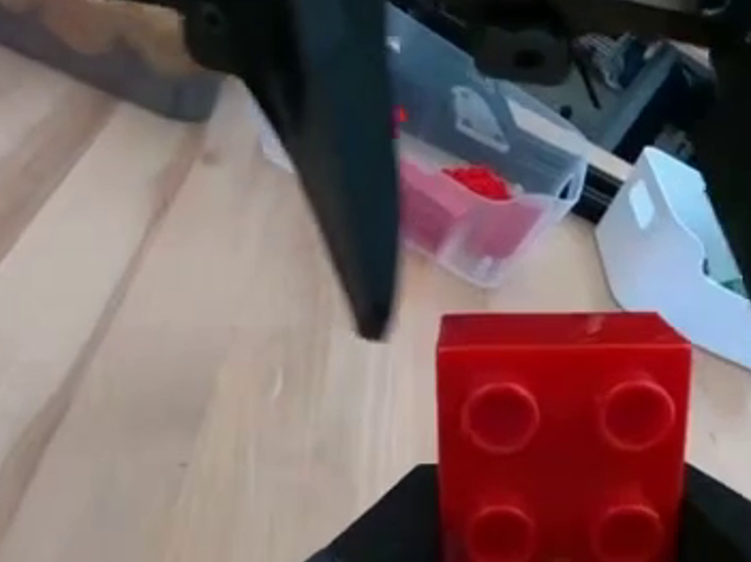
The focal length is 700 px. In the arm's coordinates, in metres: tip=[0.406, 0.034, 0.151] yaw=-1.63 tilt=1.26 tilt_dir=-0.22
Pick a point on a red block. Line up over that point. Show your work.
Red block: pixel (561, 383)
Spot straight below the gripper: (539, 493)
Error right in the picture ≈ -0.013 m (measured in the arm's xy plane; from this camera angle, the point appears right of the landing spot)
Error up in the picture ≈ -0.007 m (measured in the arm's xy plane; from this camera angle, the point appears above the landing spot)
Picture right, in the arm's axes = (cos(yaw), sin(yaw)) = (cos(-1.63), sin(-1.63)) = (-0.059, -0.998)
Picture up, in the arm's axes = (-sin(yaw), cos(yaw)) = (0.998, -0.059)
Move = error right × picture right + error up × picture up = -0.013 × (-0.059, -0.998) + (-0.007) × (0.998, -0.059) = (-0.006, 0.013) m
Goal = tip + move = (0.406, 0.034) + (-0.006, 0.013) = (0.400, 0.047) m
Distance to move = √((-0.006)² + 0.013²) = 0.014 m
Lined up before the move (within 0.02 m)? 0.014 < 0.02, so yes
